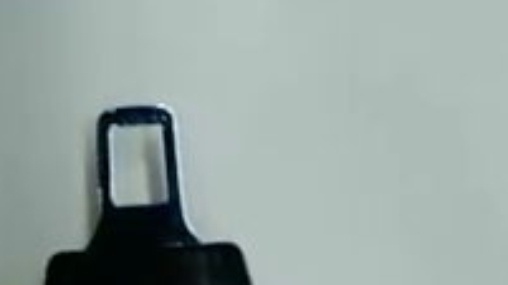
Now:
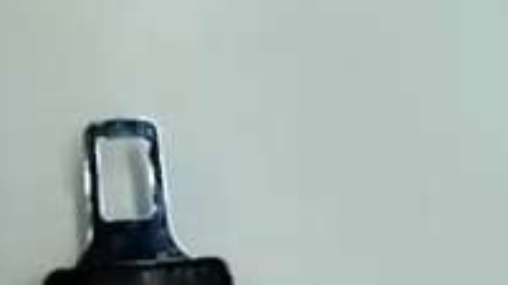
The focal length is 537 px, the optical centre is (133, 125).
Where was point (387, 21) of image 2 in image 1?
[424, 22]
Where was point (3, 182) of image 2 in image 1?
[36, 155]
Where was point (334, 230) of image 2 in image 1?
[364, 219]
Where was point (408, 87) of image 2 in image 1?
[444, 84]
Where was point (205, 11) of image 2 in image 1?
[242, 7]
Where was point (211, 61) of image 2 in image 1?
[245, 53]
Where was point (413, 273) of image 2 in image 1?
[446, 268]
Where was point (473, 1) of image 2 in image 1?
out of view
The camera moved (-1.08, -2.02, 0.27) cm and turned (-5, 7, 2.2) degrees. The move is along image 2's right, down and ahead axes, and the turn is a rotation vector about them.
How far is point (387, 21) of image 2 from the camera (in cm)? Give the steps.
Match in image 1: (424, 22)
Lens distortion: too large to triangulate
Depth: about 19.4 cm
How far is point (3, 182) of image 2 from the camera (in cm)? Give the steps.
Match in image 1: (36, 155)
Lens distortion: small
With the camera's turn undone = (36, 155) rotated by (5, -7, -2.2) degrees = (-33, 113)
Parallax in y = 113 - 182 = -69 px
Pixels from centre = 113 - 125 = -12 px
Depth = (focal length * move down - pixels from centre * move ahead) / parallax = (537 * (-2.02) - (-12) * 0.27) / (-69) = (-1084.74 - (-3.24)) / (-69) = -1081.5 / (-69) = 15.7 cm
